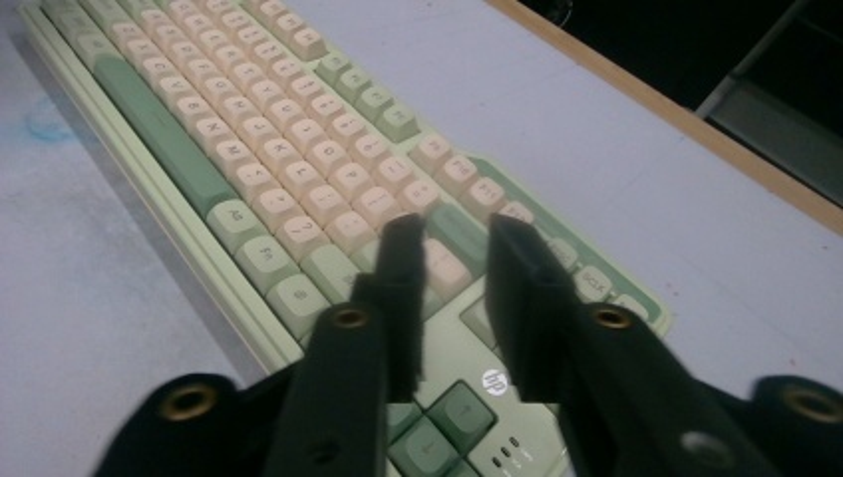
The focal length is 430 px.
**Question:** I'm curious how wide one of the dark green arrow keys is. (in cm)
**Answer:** 2.0

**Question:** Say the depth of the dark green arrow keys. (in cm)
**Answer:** 15.0

